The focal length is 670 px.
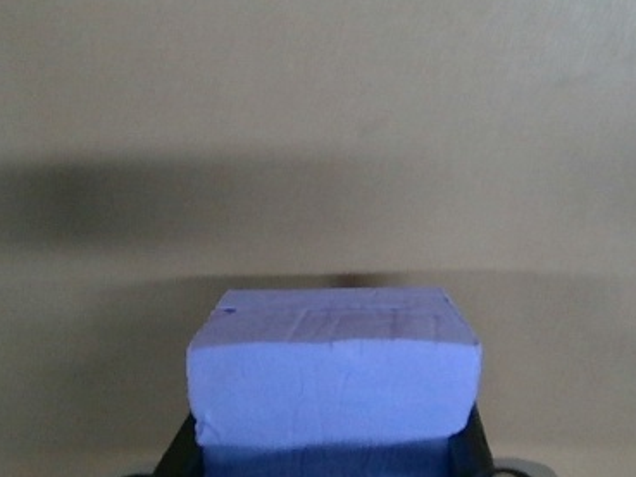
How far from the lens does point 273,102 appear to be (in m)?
0.22

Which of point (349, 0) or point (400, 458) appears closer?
point (400, 458)

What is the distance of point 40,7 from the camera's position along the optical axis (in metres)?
0.23

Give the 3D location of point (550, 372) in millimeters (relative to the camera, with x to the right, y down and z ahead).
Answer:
(81, 47, 229)

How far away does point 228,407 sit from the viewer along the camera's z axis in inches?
5.58

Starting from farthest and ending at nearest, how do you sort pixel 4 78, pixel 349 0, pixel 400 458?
pixel 4 78 > pixel 349 0 > pixel 400 458

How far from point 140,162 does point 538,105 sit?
136mm

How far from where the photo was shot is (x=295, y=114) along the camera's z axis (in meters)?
0.22

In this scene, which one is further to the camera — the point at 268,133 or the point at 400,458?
the point at 268,133

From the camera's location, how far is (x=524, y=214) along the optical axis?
21.9 centimetres

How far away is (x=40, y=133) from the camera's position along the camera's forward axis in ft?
0.78

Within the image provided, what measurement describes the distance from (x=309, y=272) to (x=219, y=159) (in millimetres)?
50

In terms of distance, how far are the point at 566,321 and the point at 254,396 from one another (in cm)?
12.9

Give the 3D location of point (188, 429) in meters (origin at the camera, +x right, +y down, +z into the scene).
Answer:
(-0.026, 0.040, 0.146)

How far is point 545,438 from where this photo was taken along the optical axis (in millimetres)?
235

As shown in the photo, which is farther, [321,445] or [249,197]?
[249,197]

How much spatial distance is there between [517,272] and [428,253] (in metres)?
0.03

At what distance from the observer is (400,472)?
142 mm

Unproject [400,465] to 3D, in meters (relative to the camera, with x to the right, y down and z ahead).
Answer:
(0.018, 0.047, 0.142)

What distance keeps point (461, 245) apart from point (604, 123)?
2.45 inches

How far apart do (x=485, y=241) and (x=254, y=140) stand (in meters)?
0.09

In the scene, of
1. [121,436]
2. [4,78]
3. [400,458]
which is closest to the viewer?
[400,458]

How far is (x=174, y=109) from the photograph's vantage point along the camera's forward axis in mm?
229
